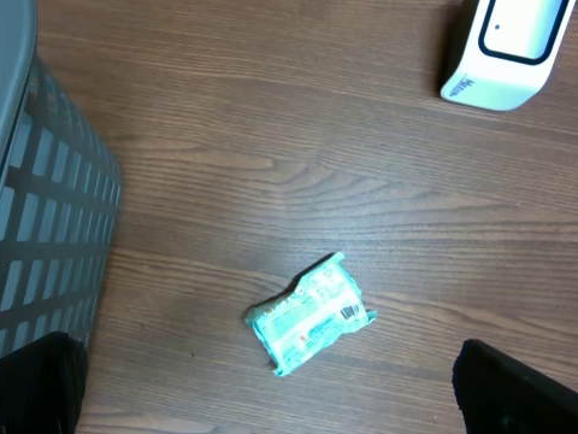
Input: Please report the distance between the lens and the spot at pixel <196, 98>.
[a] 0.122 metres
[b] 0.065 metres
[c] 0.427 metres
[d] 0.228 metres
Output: c
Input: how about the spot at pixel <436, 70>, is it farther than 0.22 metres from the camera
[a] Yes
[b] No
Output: a
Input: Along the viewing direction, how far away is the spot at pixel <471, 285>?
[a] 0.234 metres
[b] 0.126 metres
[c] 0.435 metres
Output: c
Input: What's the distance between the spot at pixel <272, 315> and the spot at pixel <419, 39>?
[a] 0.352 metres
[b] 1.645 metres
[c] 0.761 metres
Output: a
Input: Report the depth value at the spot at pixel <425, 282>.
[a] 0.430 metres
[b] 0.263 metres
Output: a
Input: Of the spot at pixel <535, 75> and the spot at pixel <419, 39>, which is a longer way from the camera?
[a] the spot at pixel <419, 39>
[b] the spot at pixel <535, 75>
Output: a
